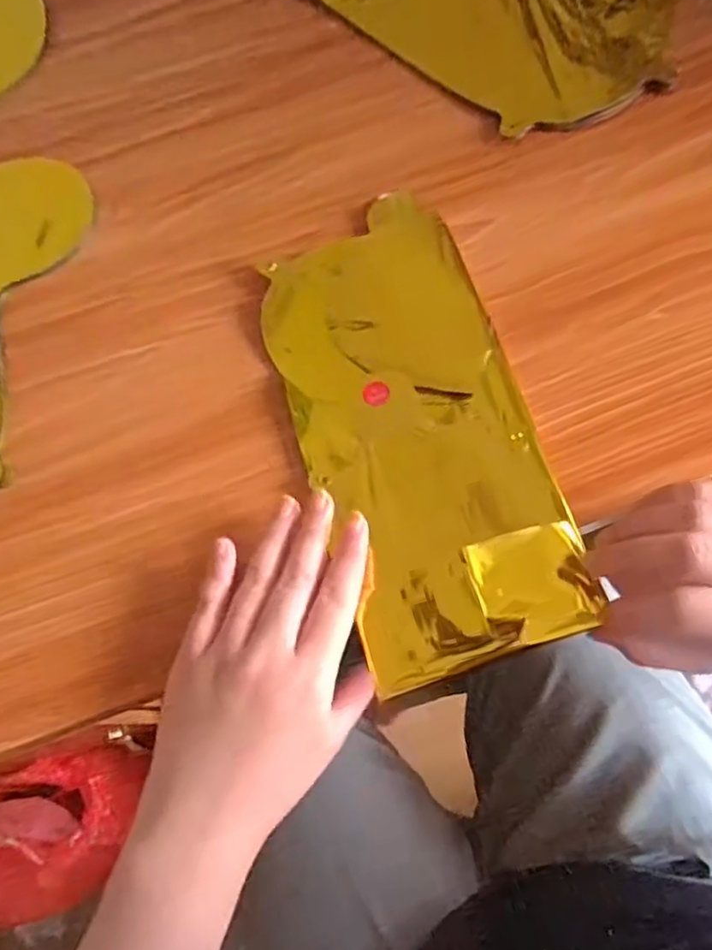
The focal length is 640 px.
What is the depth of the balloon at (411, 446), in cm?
35.4
